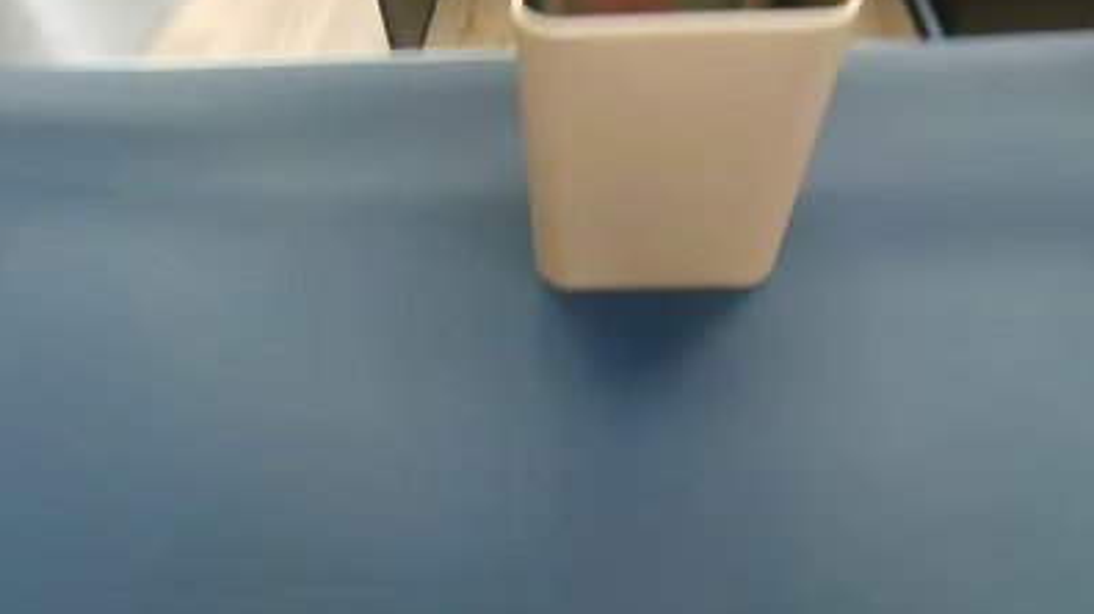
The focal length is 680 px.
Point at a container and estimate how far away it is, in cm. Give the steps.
Position in the image: (642, 125)
Opposite edges: (519, 82), (837, 74)
Span in the image = sqrt((837 - 519)^2 + (82 - 74)^2) = 318 px
Real span ≈ 7.6 cm
Distance from the camera = focal length * real span / span in the image = 680 * 7.6 / 318 = 16.3 cm
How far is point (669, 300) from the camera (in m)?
0.229
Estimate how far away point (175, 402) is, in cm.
22.1
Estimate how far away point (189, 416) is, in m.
0.219
